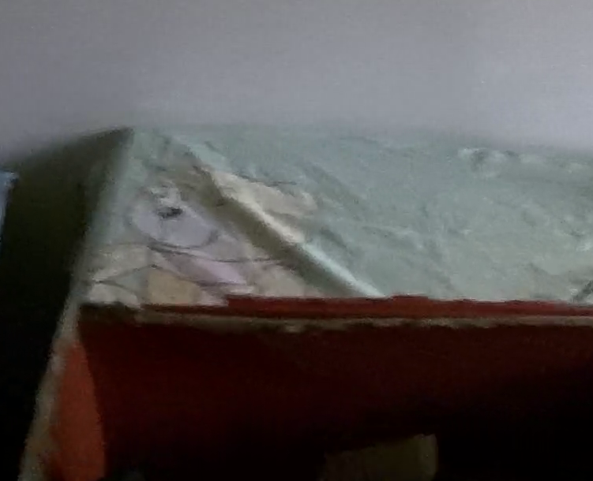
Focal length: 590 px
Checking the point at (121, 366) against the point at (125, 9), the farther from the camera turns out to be the point at (125, 9).
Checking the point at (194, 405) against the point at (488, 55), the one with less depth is the point at (194, 405).
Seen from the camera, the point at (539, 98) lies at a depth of 0.61 m.
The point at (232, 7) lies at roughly 0.52 m from the camera.
